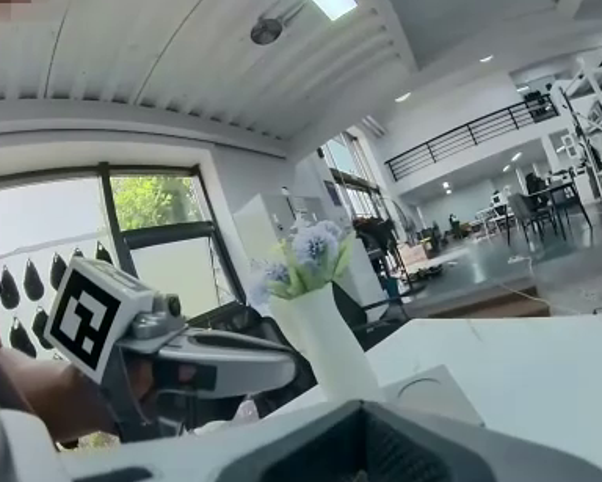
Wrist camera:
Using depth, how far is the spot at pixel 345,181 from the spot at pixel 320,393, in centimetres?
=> around 438.5 centimetres
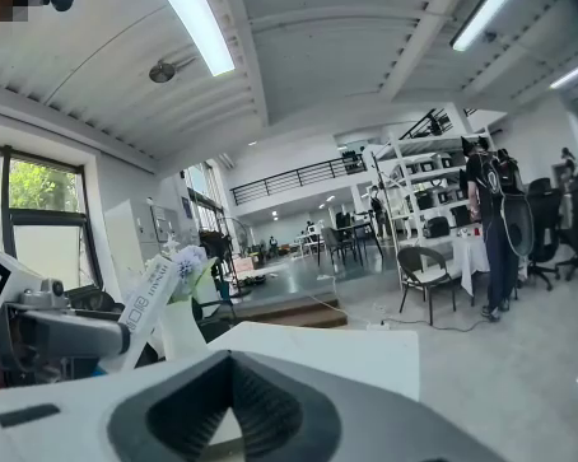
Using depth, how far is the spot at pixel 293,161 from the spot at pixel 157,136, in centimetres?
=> around 331.4 centimetres
